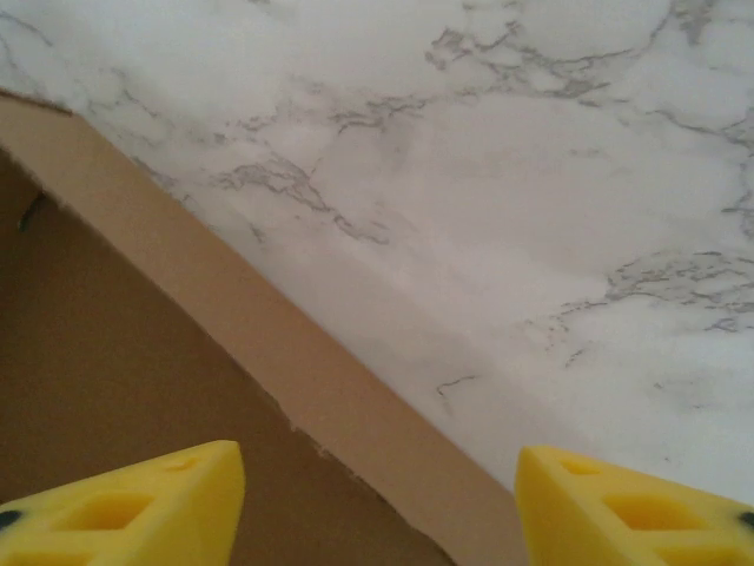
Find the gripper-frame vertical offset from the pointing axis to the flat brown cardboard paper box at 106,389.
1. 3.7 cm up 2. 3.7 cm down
2
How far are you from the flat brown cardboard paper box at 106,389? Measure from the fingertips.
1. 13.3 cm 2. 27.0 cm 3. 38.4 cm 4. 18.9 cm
1
